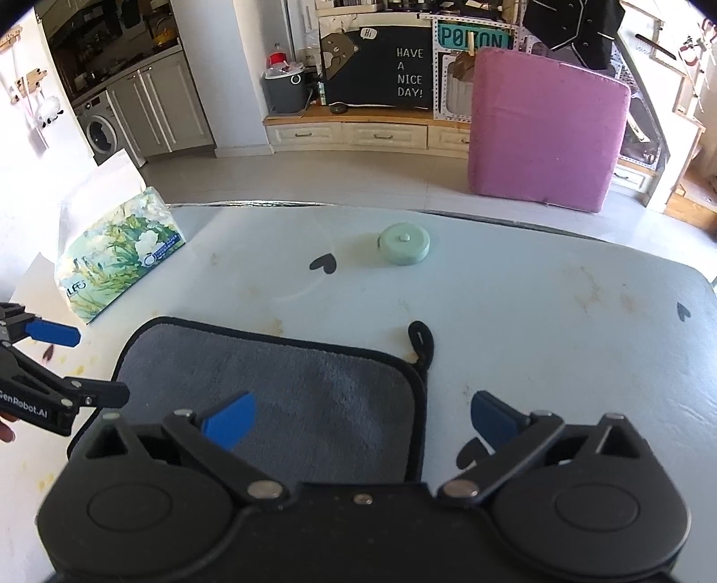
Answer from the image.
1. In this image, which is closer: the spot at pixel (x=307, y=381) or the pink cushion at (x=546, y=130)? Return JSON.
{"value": "spot at pixel (x=307, y=381)"}
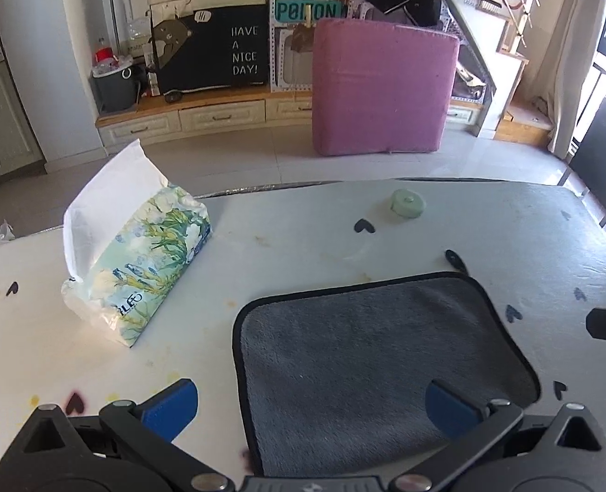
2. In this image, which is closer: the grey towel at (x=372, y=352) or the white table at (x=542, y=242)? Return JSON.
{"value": "grey towel"}
